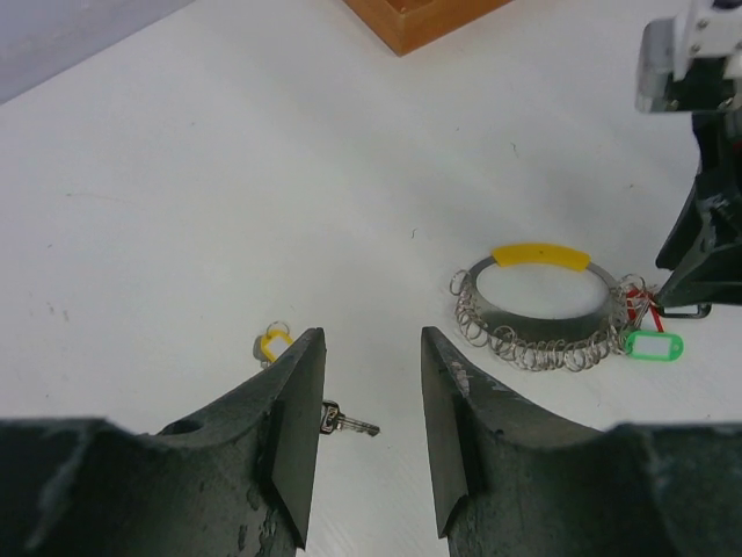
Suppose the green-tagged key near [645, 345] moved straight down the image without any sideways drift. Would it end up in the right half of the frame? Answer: yes
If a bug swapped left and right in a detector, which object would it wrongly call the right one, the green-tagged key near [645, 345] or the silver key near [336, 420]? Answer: the silver key
